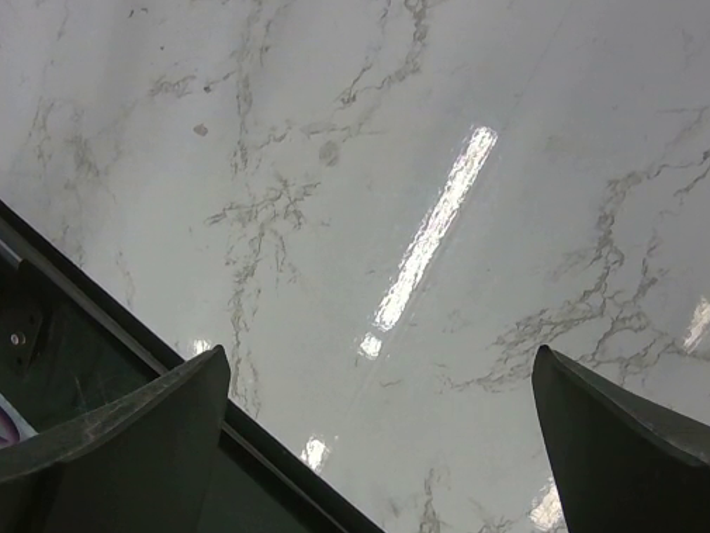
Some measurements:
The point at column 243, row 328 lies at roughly 0.34 m from the camera.
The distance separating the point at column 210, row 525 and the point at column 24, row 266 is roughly 0.25 m.
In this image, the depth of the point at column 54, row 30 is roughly 0.40 m.
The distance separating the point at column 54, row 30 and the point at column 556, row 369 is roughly 0.42 m.
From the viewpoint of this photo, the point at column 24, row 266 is 0.44 m away.
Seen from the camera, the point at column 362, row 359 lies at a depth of 0.30 m.
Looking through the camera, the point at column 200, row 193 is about 0.35 m away.
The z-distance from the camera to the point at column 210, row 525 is 0.36 m.
